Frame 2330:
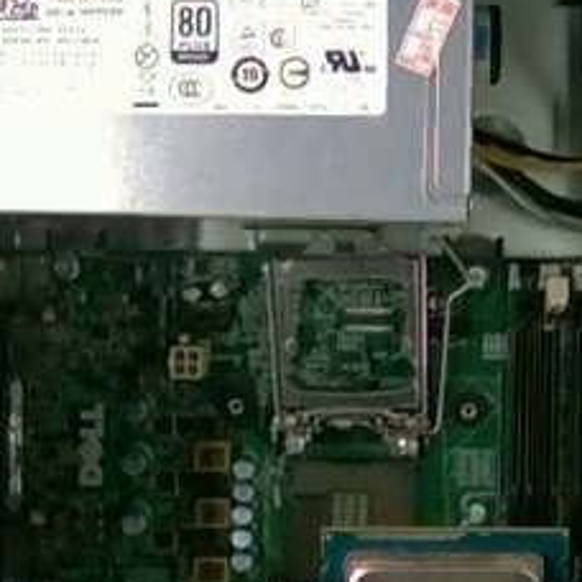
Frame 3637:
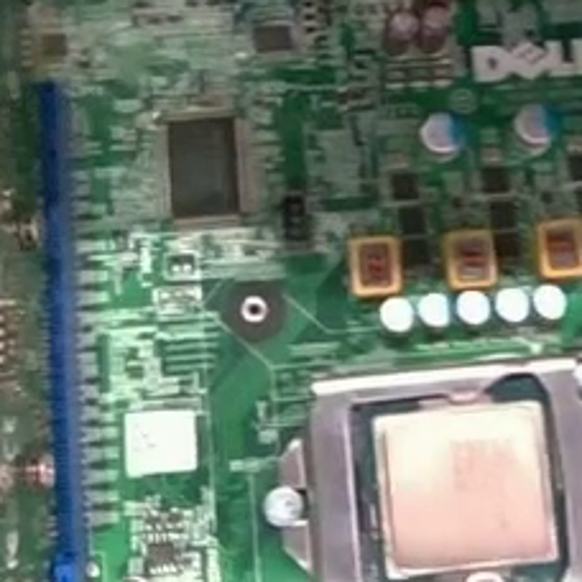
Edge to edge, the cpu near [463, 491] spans 0.03 m.
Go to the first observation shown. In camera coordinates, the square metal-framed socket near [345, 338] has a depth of 0.32 m.
